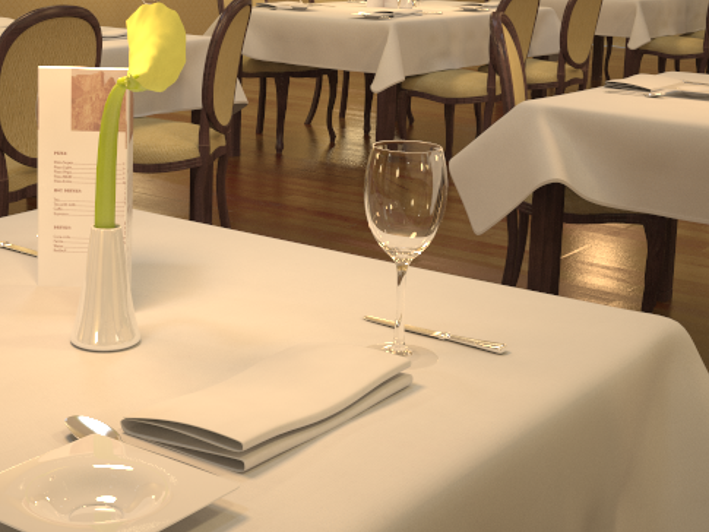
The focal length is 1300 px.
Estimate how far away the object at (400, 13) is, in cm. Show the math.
Opposite edges: (369, 15), (424, 12)
Physical span: about 26.9 cm
Span in pixels = sqrt((424 - 369)^2 + (15 - 12)^2) = 55 px
Depth = focal length * physical span / span in pixels = 1300 * 26.9 / 55 = 635.8 cm
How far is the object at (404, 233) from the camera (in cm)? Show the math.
Opposite edges: (406, 140), (406, 356)
Physical span: about 22.9 cm
Span in pixels = 356 - 140 = 216 px
Depth = focal length * physical span / span in pixels = 1300 * 22.9 / 216 = 137.8 cm
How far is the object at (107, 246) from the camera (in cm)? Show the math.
Opposite edges: (158, 3), (98, 352)
Physical span: about 36.7 cm
Span in pixels = sqrt((158 - 98)^2 + (352 - 3)^2) = 354 px
Depth = focal length * physical span / span in pixels = 1300 * 36.7 / 354 = 134.8 cm
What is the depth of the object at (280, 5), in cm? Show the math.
Opposite edges: (257, 4), (308, 7)
Physical span: about 26.5 cm
Span in pixels = sqrt((308 - 257)^2 + (7 - 4)^2) = 51 px
Depth = focal length * physical span / span in pixels = 1300 * 26.5 / 51 = 675.5 cm
